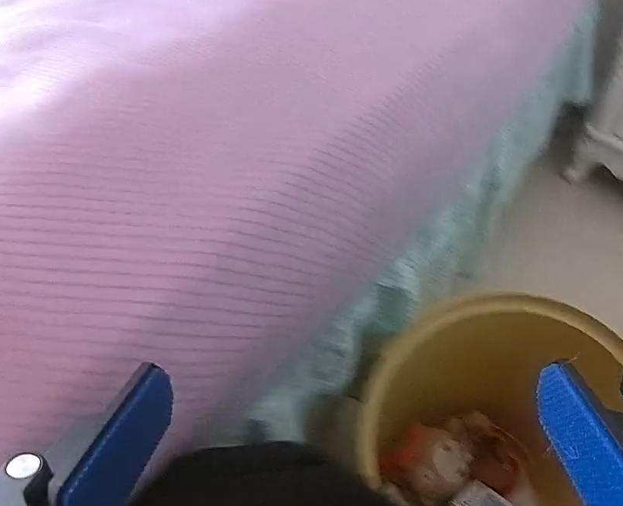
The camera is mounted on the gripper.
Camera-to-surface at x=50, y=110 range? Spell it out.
seventeen centimetres
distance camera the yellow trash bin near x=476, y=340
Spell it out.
forty-four centimetres
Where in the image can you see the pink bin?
not visible
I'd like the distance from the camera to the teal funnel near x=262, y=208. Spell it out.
teal funnel not found
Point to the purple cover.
x=122, y=107
